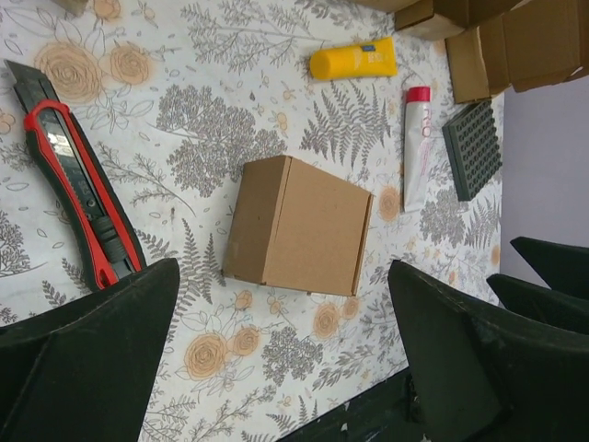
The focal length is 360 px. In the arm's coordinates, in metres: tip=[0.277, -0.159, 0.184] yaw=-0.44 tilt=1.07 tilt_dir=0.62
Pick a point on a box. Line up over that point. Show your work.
Box: pixel (299, 227)
Going straight down, the gripper lands at: (143, 246)
Error right in the picture: about 0.102 m
Error up in the picture: about 0.014 m
Picture right, in the arm's axes = (cos(yaw), sin(yaw)) = (cos(-0.44), sin(-0.44)) = (0.905, -0.426)
Picture up, in the arm's axes = (-sin(yaw), cos(yaw)) = (0.426, 0.905)
Move = error right * picture right + error up * picture up = 0.102 * (0.905, -0.426) + 0.014 * (0.426, 0.905) = (0.098, -0.031) m
New position = tip + move = (0.277, -0.159) + (0.098, -0.031) = (0.375, -0.190) m
Distance to move = sqrt(0.098^2 + (-0.031)^2) = 0.103 m
Lined up before moving (within 0.02 m)? 0.103 >= 0.02, so no
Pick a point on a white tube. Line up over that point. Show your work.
White tube: pixel (418, 110)
Going straight down, the gripper lands at: (143, 246)
Error right in the picture: about 0.329 m
Error up in the picture: about 0.161 m
Picture right, in the arm's axes = (cos(yaw), sin(yaw)) = (cos(-0.44), sin(-0.44)) = (0.905, -0.426)
Picture up, in the arm's axes = (-sin(yaw), cos(yaw)) = (0.426, 0.905)
Move = error right * picture right + error up * picture up = 0.329 * (0.905, -0.426) + 0.161 * (0.426, 0.905) = (0.366, 0.006) m
New position = tip + move = (0.277, -0.159) + (0.366, 0.006) = (0.643, -0.153) m
Distance to move = sqrt(0.366^2 + 0.006^2) = 0.366 m
Lined up before moving (within 0.02 m)? 0.366 >= 0.02, so no
